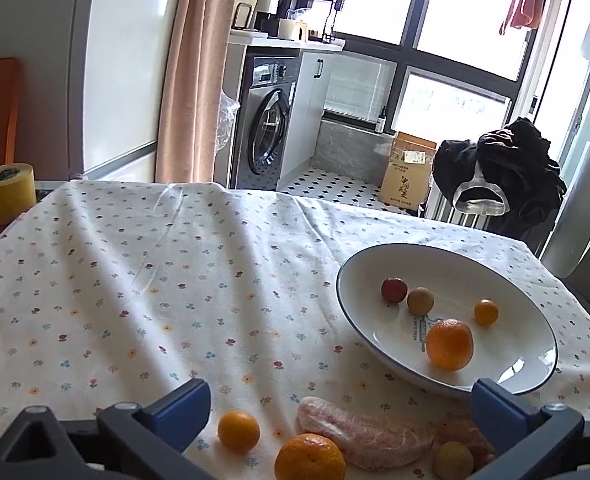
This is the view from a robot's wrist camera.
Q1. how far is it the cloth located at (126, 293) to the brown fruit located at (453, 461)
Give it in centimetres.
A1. about 27.9 cm

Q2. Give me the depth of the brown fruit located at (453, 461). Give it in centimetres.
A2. about 21.4 cm

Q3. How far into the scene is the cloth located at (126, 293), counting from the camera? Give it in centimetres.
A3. about 32.3 cm

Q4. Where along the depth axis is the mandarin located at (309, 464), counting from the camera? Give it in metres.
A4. about 0.193 m

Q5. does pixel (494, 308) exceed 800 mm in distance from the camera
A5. no

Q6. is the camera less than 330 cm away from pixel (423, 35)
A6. yes

